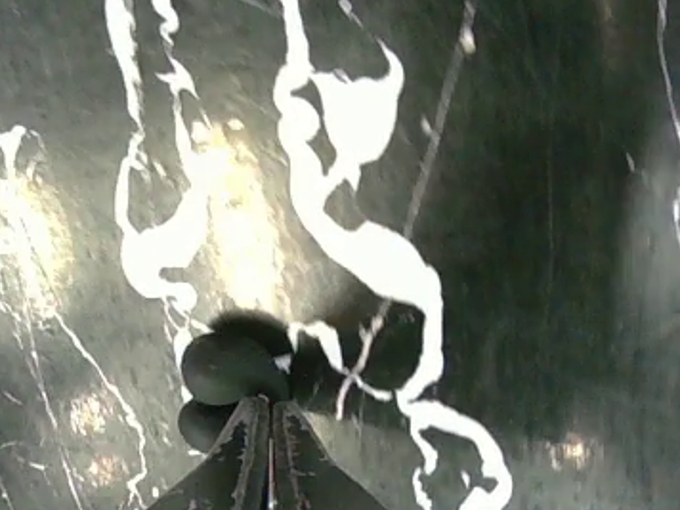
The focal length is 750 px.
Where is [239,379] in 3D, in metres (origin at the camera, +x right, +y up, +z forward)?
(-0.020, -0.025, 0.147)

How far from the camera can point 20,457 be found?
0.577 ft

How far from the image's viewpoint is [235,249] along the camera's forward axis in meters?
0.15

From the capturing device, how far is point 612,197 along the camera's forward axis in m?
0.13

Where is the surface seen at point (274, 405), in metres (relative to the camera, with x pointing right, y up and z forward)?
(-0.013, -0.031, 0.150)

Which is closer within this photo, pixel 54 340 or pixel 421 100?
pixel 421 100

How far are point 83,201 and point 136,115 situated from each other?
0.02m

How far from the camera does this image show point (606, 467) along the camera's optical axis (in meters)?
0.14

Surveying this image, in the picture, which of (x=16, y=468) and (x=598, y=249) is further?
(x=16, y=468)

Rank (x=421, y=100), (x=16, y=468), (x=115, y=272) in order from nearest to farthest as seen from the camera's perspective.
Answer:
1. (x=421, y=100)
2. (x=115, y=272)
3. (x=16, y=468)

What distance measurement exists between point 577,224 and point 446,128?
2.8cm

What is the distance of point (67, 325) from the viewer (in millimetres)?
162

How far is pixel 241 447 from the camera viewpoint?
11.9cm

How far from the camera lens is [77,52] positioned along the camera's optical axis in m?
0.14

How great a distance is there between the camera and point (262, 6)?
0.446ft

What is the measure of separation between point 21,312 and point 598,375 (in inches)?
4.82

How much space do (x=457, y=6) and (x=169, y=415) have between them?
0.333 feet

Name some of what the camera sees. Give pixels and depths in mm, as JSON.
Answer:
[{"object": "earbud", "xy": [232, 381], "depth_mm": 147}]
